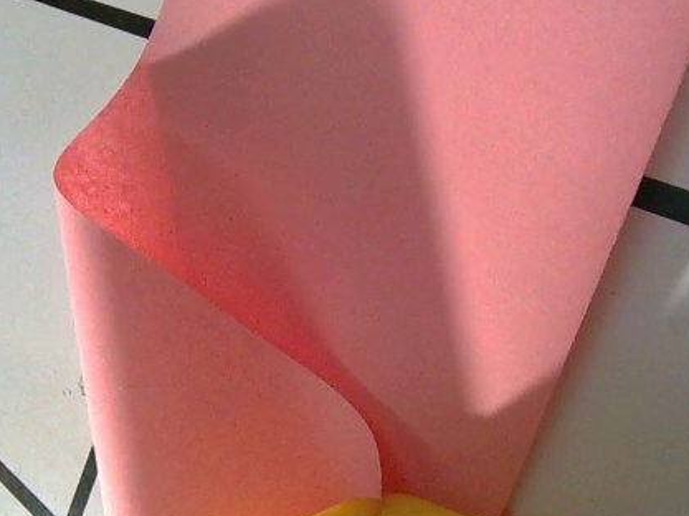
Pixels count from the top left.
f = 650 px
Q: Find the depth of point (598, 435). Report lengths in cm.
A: The depth of point (598, 435) is 8.1 cm.
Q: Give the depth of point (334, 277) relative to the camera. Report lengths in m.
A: Point (334, 277) has a depth from the camera of 0.099 m.
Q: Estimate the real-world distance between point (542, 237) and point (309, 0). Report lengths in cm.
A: Measured point to point, point (542, 237) and point (309, 0) are 5.6 cm apart.
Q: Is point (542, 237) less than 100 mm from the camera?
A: Yes
